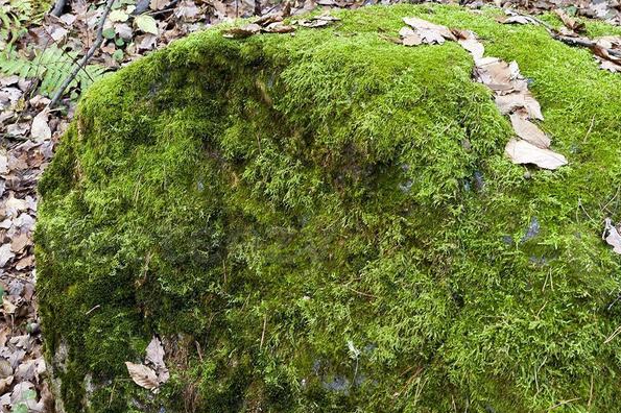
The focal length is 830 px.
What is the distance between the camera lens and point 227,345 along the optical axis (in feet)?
10.0

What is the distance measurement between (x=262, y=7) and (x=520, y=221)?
3506mm

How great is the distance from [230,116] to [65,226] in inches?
32.7

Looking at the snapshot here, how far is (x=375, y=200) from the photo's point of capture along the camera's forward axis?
2.91 metres

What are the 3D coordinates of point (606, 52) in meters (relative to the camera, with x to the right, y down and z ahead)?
(1.19, -0.63, 3.46)

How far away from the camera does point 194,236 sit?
3.23 metres

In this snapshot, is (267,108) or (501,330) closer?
(501,330)

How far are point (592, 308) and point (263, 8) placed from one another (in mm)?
3776

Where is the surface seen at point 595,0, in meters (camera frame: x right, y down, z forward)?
(1.88, -1.38, 5.67)

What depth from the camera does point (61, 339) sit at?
332 cm

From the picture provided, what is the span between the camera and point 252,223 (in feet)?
10.3

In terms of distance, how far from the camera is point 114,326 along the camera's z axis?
323 cm

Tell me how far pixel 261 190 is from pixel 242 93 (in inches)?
16.6

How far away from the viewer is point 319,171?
3.04 meters

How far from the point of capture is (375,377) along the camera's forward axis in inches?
108

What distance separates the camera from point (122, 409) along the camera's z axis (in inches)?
124

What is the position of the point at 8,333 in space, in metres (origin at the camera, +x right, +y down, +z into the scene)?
(-1.49, 0.62, 3.96)

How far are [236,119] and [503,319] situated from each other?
1315mm

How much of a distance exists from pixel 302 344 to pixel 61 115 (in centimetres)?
291

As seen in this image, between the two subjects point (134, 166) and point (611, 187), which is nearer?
point (611, 187)
